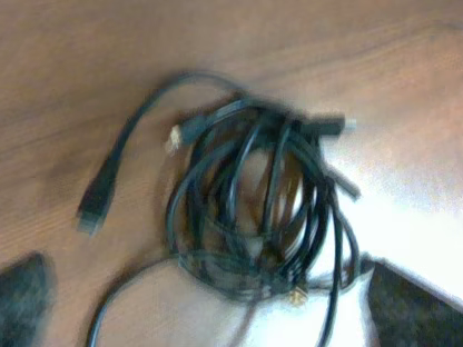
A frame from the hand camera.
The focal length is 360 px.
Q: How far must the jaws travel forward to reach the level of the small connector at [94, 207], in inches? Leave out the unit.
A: 3.8
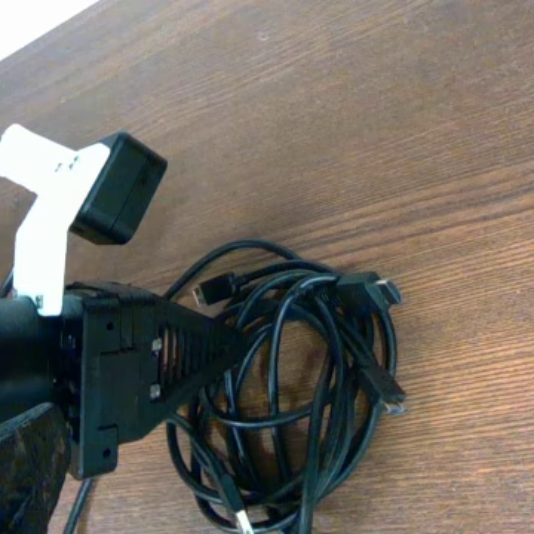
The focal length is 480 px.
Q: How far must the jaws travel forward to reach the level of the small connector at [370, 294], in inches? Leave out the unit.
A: 5.4
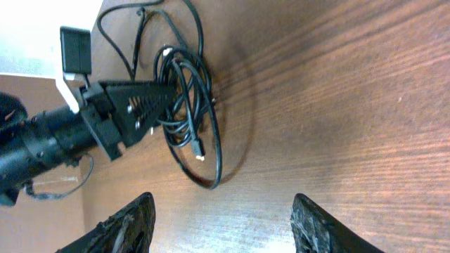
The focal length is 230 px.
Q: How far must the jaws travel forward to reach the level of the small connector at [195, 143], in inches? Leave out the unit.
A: 5.9
